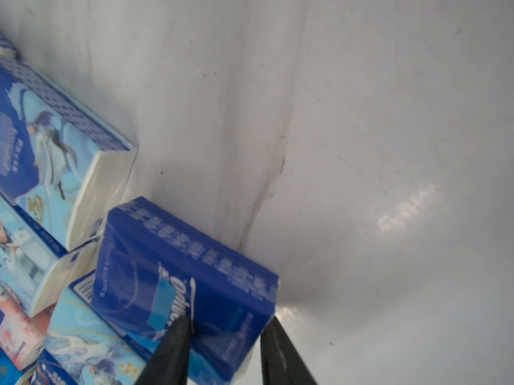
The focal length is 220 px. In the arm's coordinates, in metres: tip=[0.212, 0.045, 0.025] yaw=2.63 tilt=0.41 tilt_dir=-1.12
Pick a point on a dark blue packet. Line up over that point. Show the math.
Dark blue packet: pixel (183, 277)
Where the gripper would land: (226, 327)
Gap right in the picture ≈ -0.013 m
Gap up in the picture ≈ 0.026 m
Picture right, in the arm's axes = (cos(yaw), sin(yaw)) = (cos(2.63), sin(2.63)) = (-0.872, 0.490)
Picture up, in the arm's axes = (-sin(yaw), cos(yaw)) = (-0.490, -0.872)
Move = gap right × picture right + gap up × picture up = -0.013 × (-0.872, 0.490) + 0.026 × (-0.490, -0.872) = (-0.001, -0.029) m
New position = tip + move = (0.212, 0.045) + (-0.001, -0.029) = (0.211, 0.016) m
Distance to move = √((-0.001)² + (-0.029)²) = 0.029 m
Already lined up (within 0.02 m)? 0.029 ≥ 0.02, so no
